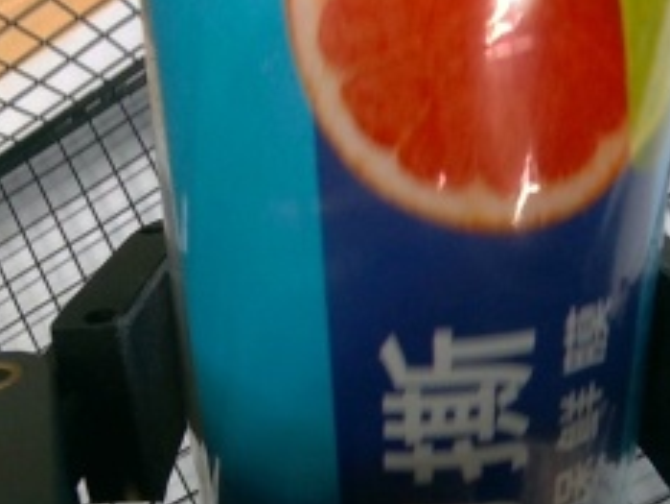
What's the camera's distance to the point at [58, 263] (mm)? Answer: about 219 mm
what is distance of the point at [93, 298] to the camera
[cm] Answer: about 8.1 cm
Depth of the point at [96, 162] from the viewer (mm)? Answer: about 218 mm
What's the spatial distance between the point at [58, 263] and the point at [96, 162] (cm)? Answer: about 3.7 cm
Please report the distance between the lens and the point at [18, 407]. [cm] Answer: about 6.7 cm
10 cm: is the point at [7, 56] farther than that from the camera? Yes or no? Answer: yes
